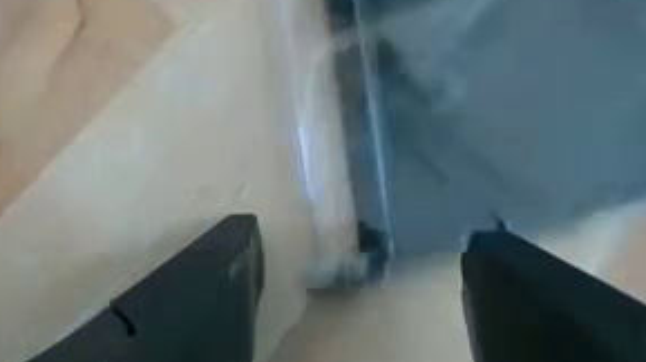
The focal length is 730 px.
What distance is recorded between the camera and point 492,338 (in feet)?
0.309

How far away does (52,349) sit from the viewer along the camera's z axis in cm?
6.7

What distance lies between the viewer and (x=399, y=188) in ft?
0.383

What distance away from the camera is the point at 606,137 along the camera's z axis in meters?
0.136

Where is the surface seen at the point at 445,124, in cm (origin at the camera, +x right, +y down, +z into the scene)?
(2.0, -1.0, 12.1)

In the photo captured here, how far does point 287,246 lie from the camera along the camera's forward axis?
0.347ft

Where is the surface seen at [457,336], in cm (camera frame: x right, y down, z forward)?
(2.2, 2.5, 12.0)

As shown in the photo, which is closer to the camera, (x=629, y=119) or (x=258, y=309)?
(x=258, y=309)

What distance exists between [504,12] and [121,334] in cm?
8.7

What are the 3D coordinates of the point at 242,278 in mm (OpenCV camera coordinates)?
(-10, 12, 91)

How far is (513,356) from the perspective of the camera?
0.289 feet

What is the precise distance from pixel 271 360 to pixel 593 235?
0.066m

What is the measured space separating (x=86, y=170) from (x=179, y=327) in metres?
0.031

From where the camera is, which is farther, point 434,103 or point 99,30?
point 434,103

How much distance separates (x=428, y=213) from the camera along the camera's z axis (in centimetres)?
11.9

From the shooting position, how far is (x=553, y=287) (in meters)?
0.083

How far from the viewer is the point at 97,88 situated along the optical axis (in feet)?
0.303

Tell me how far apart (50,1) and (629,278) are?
0.112 meters

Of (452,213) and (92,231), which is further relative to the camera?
(452,213)

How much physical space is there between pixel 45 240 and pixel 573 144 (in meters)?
0.091

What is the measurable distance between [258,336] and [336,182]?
0.026 meters
